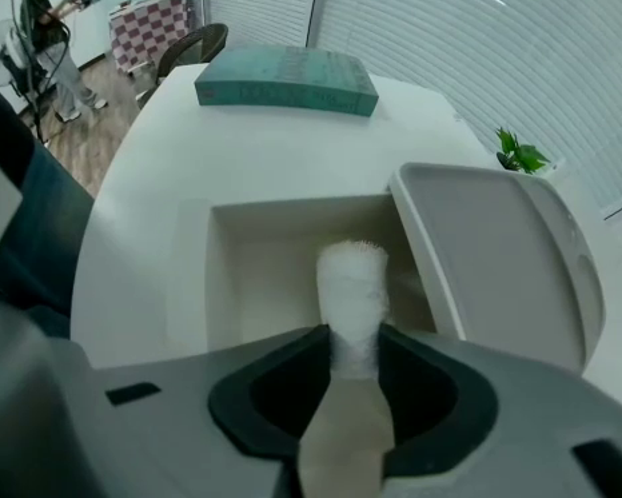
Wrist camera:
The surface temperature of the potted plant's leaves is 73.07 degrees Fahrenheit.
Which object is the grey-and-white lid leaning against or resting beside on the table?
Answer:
The lid is resting next to the open, pale container on the white table.
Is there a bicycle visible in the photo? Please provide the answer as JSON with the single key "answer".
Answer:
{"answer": "no"}
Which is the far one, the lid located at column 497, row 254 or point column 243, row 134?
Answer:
point column 243, row 134
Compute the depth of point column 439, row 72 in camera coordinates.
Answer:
~33 cm
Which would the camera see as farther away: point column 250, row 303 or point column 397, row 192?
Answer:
point column 250, row 303
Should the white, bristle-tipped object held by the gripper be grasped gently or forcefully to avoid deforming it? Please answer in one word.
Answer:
Gently
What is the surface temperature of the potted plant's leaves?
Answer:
The surface temperature of the potted plant's leaves is 73.07 degrees Fahrenheit.
